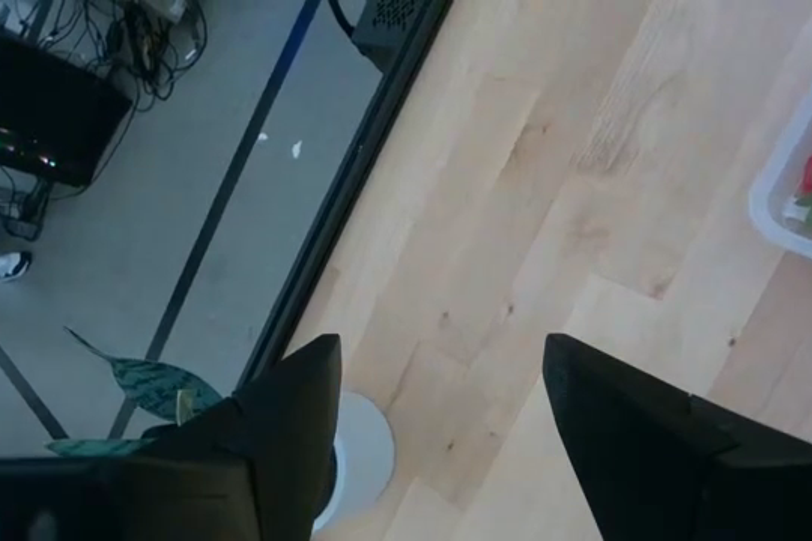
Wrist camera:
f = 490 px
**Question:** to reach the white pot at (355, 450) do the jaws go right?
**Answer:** no

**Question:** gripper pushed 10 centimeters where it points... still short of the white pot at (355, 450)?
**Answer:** yes

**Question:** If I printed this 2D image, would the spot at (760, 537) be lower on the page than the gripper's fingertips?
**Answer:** yes

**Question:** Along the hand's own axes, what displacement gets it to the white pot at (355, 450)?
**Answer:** 4.3 centimeters left, then 17.5 centimeters down, then 18.0 centimeters forward

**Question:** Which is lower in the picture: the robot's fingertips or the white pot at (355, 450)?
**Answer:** the white pot at (355, 450)

